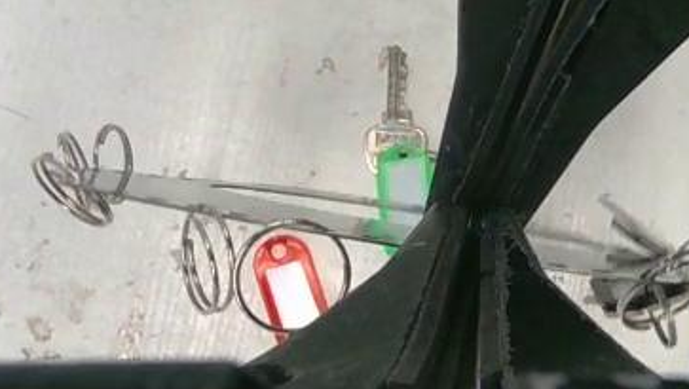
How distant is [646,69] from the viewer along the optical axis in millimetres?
120

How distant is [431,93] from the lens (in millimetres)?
341

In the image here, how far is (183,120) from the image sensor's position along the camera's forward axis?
343mm

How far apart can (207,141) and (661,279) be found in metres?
0.195

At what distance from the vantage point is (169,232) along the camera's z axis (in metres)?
0.341

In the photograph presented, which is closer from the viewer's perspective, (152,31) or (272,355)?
(272,355)

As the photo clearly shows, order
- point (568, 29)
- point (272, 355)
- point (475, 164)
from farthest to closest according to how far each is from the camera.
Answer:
point (475, 164) → point (568, 29) → point (272, 355)

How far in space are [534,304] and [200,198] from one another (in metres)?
0.259

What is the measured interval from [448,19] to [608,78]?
0.226m

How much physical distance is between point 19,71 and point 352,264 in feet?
0.490

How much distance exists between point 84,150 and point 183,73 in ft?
0.156

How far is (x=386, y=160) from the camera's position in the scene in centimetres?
33.8

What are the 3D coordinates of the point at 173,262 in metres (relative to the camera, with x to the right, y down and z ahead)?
(-0.064, 0.026, 0.340)

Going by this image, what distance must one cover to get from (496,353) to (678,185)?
288 mm

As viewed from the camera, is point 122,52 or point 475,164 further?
point 122,52

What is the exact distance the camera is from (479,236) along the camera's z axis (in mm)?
143

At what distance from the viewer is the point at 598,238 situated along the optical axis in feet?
1.105

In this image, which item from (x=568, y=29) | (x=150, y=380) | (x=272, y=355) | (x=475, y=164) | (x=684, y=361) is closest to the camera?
(x=150, y=380)

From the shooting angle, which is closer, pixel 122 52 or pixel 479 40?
pixel 479 40

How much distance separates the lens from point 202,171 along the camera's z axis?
13.45 inches

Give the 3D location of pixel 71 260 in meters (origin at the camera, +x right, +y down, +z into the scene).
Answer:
(-0.101, 0.024, 0.341)

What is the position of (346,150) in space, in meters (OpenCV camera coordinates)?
(0.002, -0.018, 0.341)

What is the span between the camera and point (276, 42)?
0.344m
